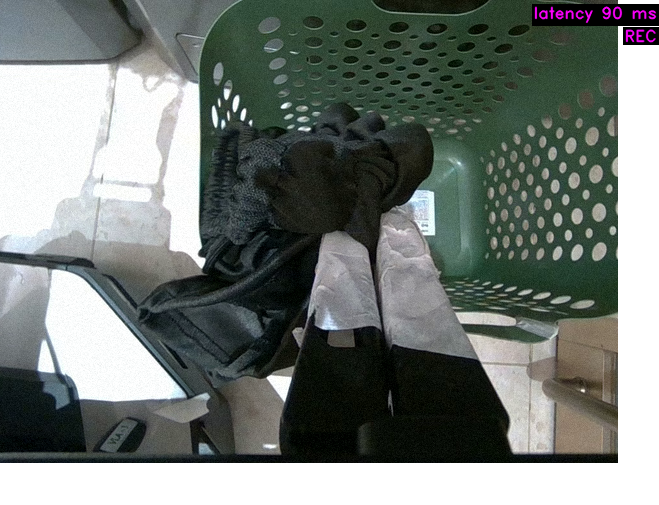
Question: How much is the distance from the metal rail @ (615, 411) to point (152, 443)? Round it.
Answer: about 46 centimeters

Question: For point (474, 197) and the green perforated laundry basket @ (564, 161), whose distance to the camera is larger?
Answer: point (474, 197)

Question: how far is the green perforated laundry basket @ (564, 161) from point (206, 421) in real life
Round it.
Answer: about 46 centimeters

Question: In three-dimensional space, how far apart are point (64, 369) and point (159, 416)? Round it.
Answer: about 9 centimeters

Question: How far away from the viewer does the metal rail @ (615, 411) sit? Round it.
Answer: about 41 centimeters

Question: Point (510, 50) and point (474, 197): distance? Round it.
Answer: about 25 centimeters

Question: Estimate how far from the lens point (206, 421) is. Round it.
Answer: about 41 centimeters

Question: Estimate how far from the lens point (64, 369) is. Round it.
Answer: about 38 centimeters

